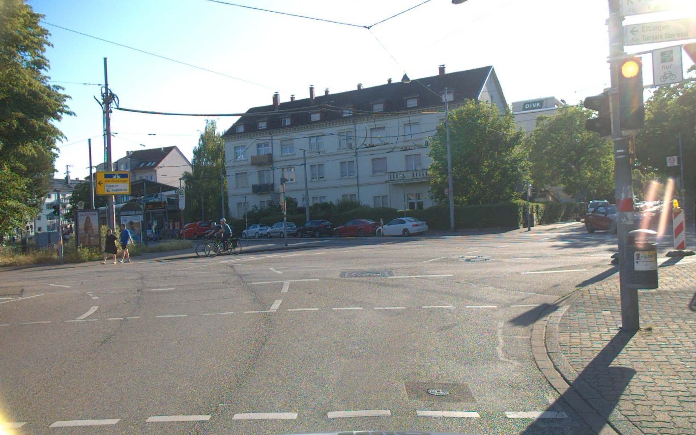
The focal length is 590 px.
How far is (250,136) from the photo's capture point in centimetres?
7963

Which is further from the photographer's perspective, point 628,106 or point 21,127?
point 21,127

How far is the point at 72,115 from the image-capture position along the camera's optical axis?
3253cm

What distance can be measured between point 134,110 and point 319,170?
4310cm

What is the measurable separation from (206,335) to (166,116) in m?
26.1

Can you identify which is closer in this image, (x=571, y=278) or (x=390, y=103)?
(x=571, y=278)

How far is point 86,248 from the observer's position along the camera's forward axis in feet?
99.9

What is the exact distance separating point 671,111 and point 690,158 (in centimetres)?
364

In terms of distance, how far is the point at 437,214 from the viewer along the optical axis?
46518mm

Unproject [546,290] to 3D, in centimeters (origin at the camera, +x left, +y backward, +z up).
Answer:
(-348, -1053, -132)

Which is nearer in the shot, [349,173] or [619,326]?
[619,326]

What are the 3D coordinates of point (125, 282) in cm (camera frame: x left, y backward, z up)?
(570, -1465, -164)

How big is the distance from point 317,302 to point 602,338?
4690 mm

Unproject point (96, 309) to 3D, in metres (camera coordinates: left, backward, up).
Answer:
(4.60, -10.46, -1.63)

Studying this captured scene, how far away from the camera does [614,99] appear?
23.8ft

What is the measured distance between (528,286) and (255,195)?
70366 mm

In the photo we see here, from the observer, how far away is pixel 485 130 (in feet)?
160

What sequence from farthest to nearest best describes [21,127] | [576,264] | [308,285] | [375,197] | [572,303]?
[375,197], [21,127], [576,264], [308,285], [572,303]

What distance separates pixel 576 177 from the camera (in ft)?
256

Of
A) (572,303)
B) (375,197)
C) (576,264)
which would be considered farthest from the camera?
(375,197)

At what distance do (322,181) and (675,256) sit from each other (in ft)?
198

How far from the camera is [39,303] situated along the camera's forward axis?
463 inches

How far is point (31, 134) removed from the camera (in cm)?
3177
